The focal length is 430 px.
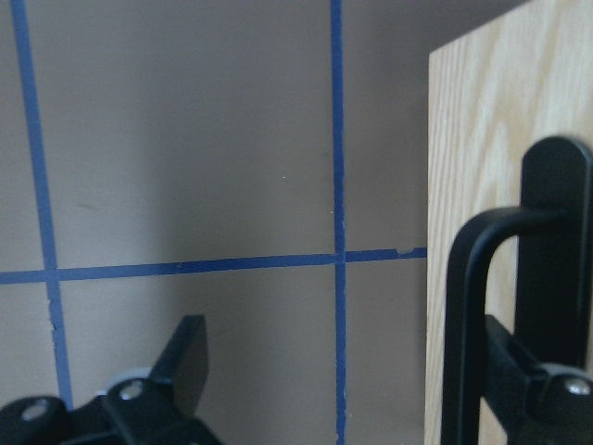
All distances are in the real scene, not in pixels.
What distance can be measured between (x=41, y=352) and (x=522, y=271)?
0.352m

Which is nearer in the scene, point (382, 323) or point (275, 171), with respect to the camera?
point (275, 171)

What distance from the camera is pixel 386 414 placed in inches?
16.26

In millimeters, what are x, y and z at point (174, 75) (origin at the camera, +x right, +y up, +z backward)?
(-100, 112, -335)

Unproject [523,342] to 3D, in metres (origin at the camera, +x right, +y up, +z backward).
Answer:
(0.085, -0.047, -0.169)

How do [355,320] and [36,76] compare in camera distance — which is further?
[355,320]

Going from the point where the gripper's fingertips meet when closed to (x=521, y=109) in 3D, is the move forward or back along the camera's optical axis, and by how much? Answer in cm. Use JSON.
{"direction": "forward", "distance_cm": 4.3}

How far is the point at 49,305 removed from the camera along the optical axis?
1.115 ft

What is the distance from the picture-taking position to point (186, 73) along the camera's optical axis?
1.103 ft

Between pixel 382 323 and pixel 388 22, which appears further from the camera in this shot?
pixel 382 323

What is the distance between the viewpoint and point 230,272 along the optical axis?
36.4cm

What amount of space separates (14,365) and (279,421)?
0.223 metres

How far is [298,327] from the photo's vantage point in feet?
1.256

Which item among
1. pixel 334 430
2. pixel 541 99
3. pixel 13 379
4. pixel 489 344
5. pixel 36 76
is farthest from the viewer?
pixel 334 430

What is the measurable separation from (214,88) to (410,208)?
0.195m

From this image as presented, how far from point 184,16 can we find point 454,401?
320 millimetres

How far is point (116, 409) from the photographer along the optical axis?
0.093 metres

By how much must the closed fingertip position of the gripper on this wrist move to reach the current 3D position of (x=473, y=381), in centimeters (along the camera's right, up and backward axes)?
(3.9, -1.0, 2.9)

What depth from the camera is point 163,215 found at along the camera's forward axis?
0.347m

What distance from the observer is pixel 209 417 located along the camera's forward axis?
37.9cm

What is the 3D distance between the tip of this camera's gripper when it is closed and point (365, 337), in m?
0.251

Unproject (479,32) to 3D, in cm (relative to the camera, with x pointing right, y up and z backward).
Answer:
(9.4, 10.1, -23.2)

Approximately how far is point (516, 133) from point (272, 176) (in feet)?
0.656

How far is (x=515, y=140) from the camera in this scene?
0.206 metres

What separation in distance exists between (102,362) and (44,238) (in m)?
0.110

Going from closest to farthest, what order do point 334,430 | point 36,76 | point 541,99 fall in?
point 541,99
point 36,76
point 334,430

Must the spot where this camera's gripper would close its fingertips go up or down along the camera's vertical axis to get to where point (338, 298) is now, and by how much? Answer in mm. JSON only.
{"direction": "down", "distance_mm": 31}
